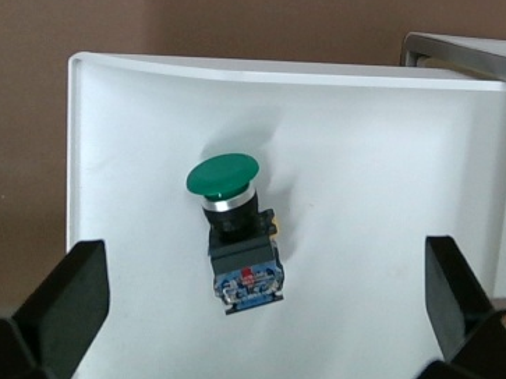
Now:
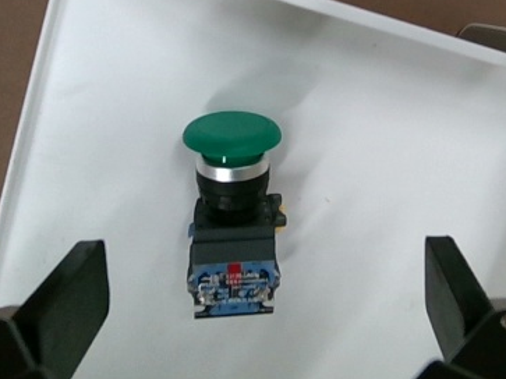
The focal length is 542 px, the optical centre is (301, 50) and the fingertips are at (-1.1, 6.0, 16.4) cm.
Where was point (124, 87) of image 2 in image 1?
[137, 155]
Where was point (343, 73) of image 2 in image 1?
[300, 109]
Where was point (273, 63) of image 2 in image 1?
[245, 112]
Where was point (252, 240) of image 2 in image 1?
[255, 248]
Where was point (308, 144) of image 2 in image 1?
[286, 166]
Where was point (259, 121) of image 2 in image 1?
[241, 160]
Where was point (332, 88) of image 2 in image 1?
[294, 122]
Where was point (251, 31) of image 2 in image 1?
[223, 93]
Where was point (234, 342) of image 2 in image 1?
[259, 326]
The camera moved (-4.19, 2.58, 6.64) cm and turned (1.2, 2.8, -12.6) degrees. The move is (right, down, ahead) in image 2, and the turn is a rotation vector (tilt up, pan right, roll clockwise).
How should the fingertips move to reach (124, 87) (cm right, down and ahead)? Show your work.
In image 1: (137, 155)
Lens distortion: small
Corrected for the turn = (137, 155) rotated by (-1.2, -2.8, 12.6) degrees = (86, 127)
Parallax in y = 127 − 87 = 40 px
Pixels from centre = 127 − 50 = 77 px
Depth = (focal length × move down − pixels from centre × move ahead) ÷ parallax = (542 × 2.58 − 77 × 6.64) ÷ 40 = (1398.36 − 511.28) ÷ 40 = 887.08 ÷ 40 = 22.2 cm
Right of the camera = (x − centre x) × depth ÷ focal length = (124 − 301) × 22.2 ÷ 542 = -7.2 cm
Down from the camera = (y − centre y) × depth ÷ focal length = (87 − 50) × 22.2 ÷ 542 = 1.5 cm
From the fingertips = (right, down, depth) − fingertips = (-7.2, 1.5, 22.2) − (-1.1, 6.0, 16.4) = (-6.1, -4.5, 5.8) cm
Between the fingers? no
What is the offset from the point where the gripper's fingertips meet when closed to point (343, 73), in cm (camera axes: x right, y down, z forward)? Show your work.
In image 1: (300, 109)
Lens distortion: small
Corrected for the turn = (300, 109) rotated by (-1.2, -2.8, 12.6) degrees = (260, 116)
Parallax in x = 260 − 343 = -83 px
Pixels from centre = 260 − 301 = -41 px
Depth = (focal length × move right − pixels from centre × move ahead) ÷ parallax = (542 × (-4.19) − (-41) × 6.64) ÷ (-83) = (-2270.98 − (-272.24)) ÷ (-83) = -1998.74 ÷ (-83) = 24.1 cm
Right of the camera = (x − centre x) × depth ÷ focal length = (343 − 301) × 24.1 ÷ 542 = 1.9 cm
Down from the camera = (y − centre y) × depth ÷ focal length = (73 − 50) × 24.1 ÷ 542 = 1.0 cm
From the fingertips = (right, down, depth) − fingertips = (1.9, 1.0, 24.1) − (-1.1, 6.0, 16.4) = (3.0, -5.0, 7.7) cm
Between the fingers? no
